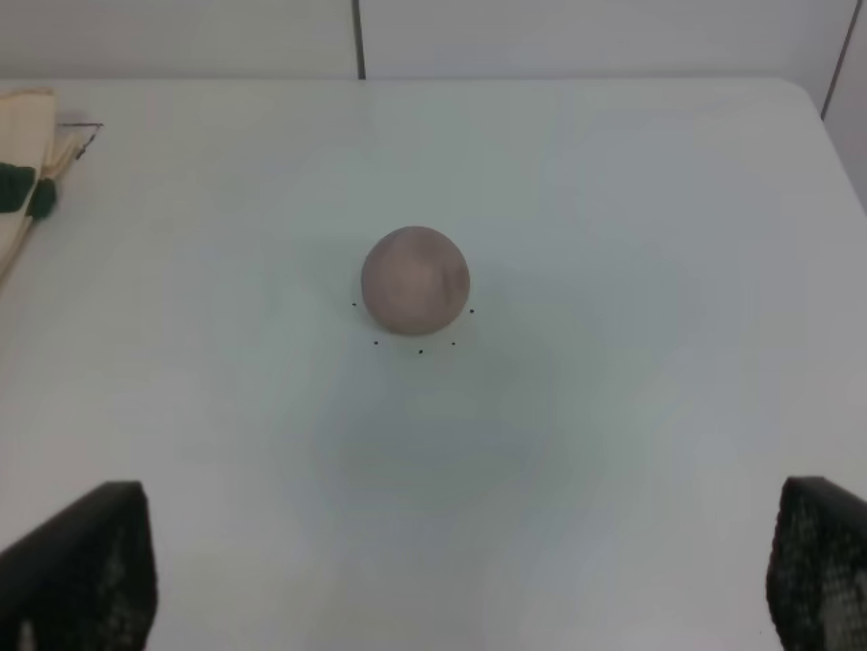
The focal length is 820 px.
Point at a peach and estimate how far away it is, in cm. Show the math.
Location: (416, 280)
Opposite edges: (415, 227), (415, 335)
Apparent size = 335 - 227 = 108 px
Actual size ≈ 6.5 cm
Depth = focal length · actual size / apparent size = 820 · 6.5 / 108 = 49.4 cm
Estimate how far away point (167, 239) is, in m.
0.567
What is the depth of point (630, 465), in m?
0.441
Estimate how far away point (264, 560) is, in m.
0.402
